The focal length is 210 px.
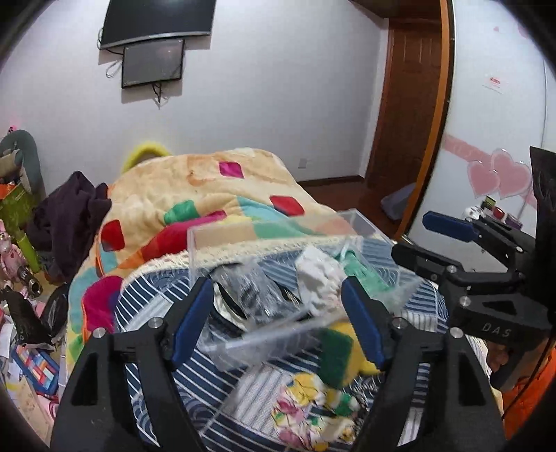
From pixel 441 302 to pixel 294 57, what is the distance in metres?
1.74

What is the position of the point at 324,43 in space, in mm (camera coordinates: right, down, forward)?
(386, -1513, 1276)

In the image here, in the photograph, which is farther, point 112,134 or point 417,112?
point 417,112

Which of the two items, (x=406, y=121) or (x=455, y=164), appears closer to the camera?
(x=455, y=164)

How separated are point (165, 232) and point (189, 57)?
1.26m

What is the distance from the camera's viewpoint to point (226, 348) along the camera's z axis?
13.6cm

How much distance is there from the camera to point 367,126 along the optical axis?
2.01 metres

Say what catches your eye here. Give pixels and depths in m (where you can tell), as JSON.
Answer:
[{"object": "yellow-green sponge", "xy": [338, 351], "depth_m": 0.162}, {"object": "clear plastic bin", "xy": [368, 226]}, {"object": "clear bag", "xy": [253, 292]}, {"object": "wooden door", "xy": [410, 115], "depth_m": 1.521}, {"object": "white drawstring pouch", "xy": [318, 274], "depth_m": 0.233}, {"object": "floral cloth", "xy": [312, 407], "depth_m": 0.146}]

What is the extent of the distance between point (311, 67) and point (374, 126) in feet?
3.19

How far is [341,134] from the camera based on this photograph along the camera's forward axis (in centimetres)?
191.2

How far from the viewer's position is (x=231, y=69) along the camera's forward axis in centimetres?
114.3

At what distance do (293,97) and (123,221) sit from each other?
59.66 inches

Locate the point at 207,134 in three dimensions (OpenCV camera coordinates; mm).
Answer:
(-498, -632, 1343)

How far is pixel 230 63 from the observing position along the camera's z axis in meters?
1.11

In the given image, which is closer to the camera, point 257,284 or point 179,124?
point 257,284

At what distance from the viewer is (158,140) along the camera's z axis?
119.0 cm

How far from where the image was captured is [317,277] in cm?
23.0

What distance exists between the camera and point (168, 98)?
1064mm
